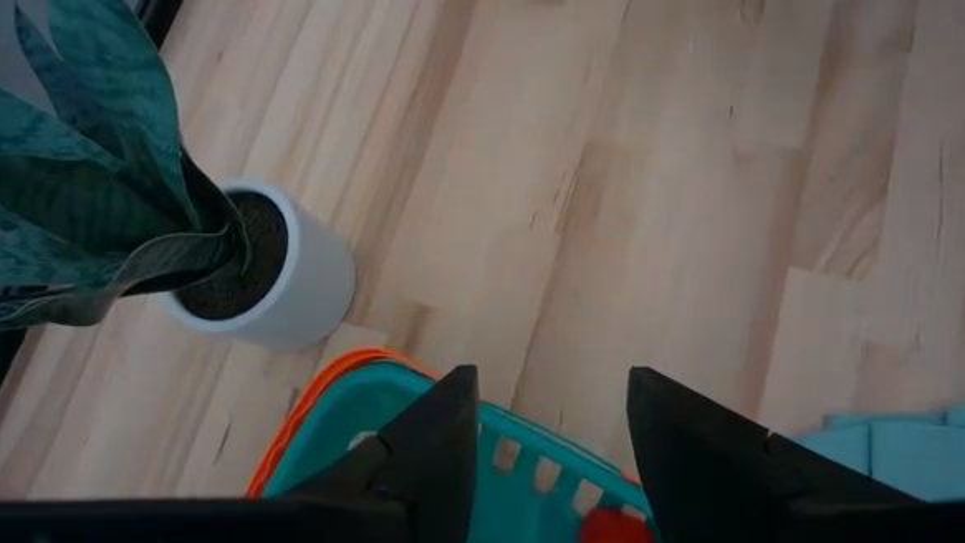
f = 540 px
How far in front of the tool tip does the red strawberry at pixel (613, 532) sit along the approach axis, ignoring sideways offset? (Unit: centimetres) Format: JSON
Answer: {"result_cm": 12.4}
Should the TCP slide left or right to align with the red strawberry at pixel (613, 532)? Format: JSON
Answer: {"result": "right"}
